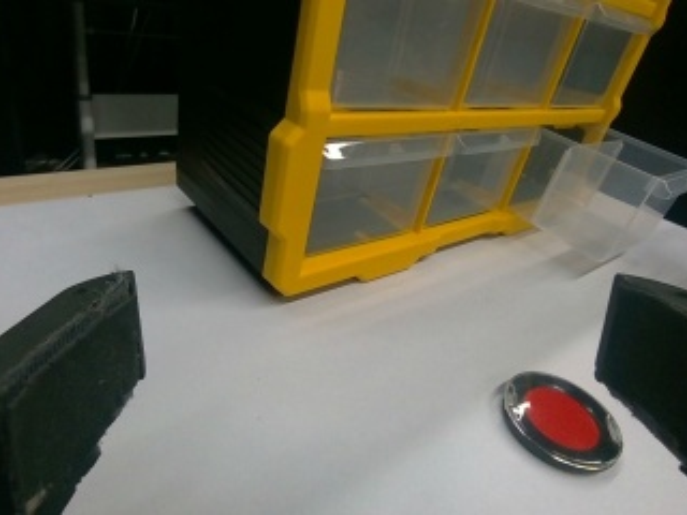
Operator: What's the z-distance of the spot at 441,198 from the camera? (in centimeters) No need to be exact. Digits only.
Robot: 37
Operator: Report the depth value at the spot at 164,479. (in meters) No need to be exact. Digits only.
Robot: 0.19
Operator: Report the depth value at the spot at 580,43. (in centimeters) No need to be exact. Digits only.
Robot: 39
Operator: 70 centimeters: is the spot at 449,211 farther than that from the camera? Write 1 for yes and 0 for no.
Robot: 0
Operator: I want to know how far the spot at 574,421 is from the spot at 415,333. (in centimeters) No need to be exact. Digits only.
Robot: 10
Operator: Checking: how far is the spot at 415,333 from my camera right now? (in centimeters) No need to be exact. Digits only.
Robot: 31
